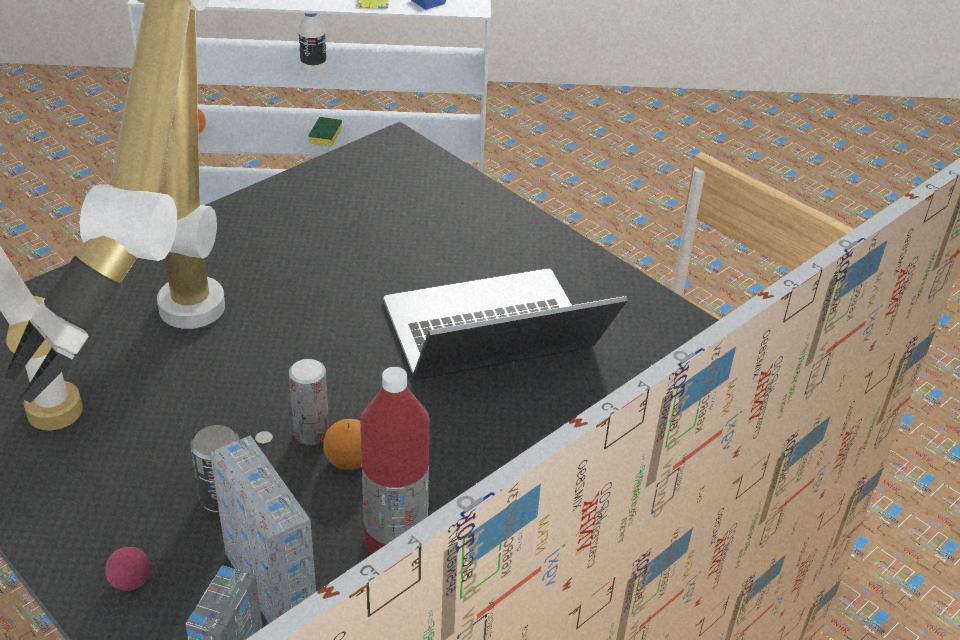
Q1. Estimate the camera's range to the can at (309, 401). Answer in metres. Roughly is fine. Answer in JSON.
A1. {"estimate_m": 1.7}

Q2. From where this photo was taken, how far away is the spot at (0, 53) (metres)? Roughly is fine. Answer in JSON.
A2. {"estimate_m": 4.5}

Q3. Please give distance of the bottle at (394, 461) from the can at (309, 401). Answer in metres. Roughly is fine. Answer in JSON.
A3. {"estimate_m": 0.3}

